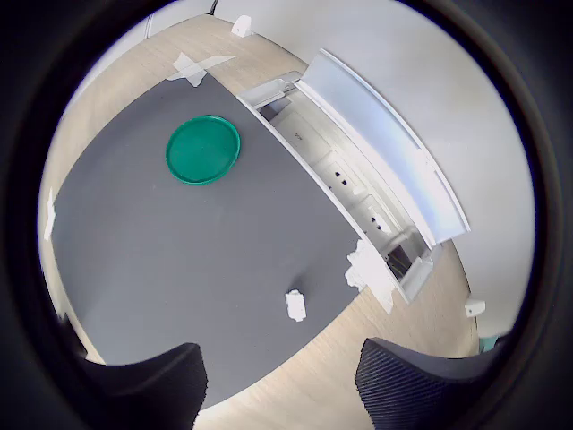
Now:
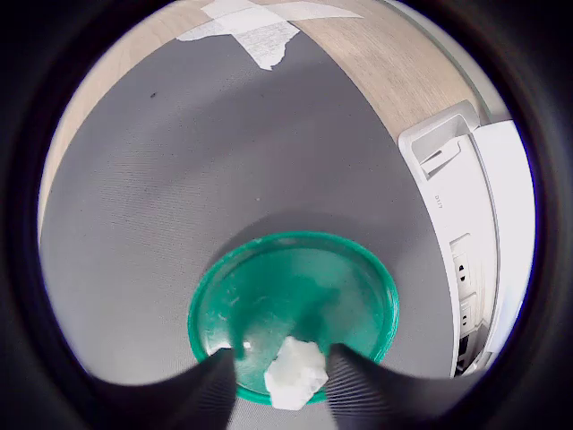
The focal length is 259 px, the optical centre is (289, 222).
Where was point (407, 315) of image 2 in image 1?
[249, 144]
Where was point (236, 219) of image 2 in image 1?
[185, 121]
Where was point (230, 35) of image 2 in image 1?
[185, 78]
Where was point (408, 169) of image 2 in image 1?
[240, 101]
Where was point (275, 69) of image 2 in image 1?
[198, 87]
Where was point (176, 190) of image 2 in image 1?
[169, 118]
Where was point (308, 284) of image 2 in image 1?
[204, 131]
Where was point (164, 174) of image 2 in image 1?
[166, 115]
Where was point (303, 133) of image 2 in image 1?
[204, 100]
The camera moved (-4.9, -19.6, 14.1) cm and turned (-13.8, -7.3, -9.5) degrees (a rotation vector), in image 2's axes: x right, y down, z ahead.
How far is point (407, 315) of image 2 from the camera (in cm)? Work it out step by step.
Match in image 1: (249, 144)
Lens distortion: too large to triangulate
Depth ≈ 10.0 cm
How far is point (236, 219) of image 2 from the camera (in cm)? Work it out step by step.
Match in image 1: (185, 121)
Lens distortion: too large to triangulate
Depth ≈ 8.8 cm
